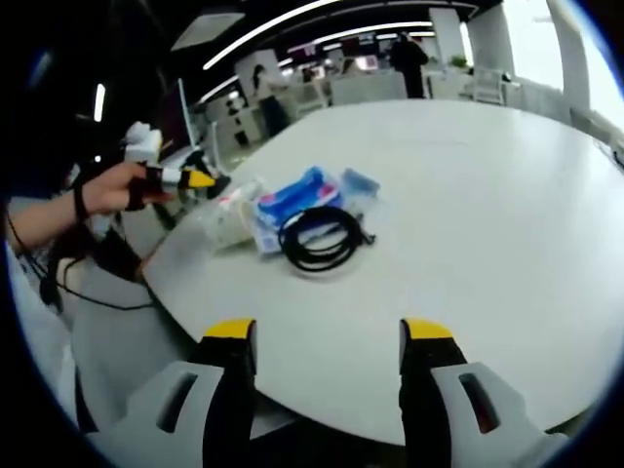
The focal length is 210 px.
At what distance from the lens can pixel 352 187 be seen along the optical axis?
0.337 meters

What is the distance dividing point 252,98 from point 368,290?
15.035ft

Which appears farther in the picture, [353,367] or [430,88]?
[430,88]

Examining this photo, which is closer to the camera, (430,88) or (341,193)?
(341,193)

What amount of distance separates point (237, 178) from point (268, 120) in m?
3.180

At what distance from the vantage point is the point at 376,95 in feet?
3.082

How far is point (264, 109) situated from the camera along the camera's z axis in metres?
3.032

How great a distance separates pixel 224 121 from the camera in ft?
12.711

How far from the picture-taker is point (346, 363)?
0.164 meters

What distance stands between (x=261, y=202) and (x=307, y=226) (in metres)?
0.094

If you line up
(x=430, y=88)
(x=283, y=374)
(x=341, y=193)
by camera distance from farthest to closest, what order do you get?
(x=430, y=88)
(x=341, y=193)
(x=283, y=374)

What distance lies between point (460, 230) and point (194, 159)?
0.674 m

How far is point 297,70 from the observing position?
2.905m

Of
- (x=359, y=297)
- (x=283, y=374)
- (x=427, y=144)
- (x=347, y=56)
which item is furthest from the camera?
(x=347, y=56)

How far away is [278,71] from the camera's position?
10.060ft

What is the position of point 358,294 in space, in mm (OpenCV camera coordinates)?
(40, 72, 215)

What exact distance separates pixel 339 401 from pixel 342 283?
0.132 metres

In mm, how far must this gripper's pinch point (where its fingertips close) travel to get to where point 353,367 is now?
81

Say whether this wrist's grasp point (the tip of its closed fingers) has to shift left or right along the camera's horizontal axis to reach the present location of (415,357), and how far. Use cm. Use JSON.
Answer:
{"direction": "right", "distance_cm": 2.7}

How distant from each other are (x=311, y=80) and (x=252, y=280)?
319.1cm

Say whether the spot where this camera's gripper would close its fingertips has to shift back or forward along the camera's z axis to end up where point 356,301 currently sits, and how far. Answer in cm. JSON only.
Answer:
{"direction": "forward", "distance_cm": 8.2}

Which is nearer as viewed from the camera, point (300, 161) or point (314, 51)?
point (300, 161)

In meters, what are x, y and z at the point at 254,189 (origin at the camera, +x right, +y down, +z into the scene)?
(-0.130, -0.077, 0.386)

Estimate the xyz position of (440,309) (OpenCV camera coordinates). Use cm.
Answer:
(11.9, 8.1, 17.1)

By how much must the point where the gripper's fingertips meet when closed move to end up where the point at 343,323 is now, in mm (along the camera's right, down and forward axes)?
(12, 41, 69)

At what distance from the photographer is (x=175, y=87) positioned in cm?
39.7

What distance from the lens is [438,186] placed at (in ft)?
0.992
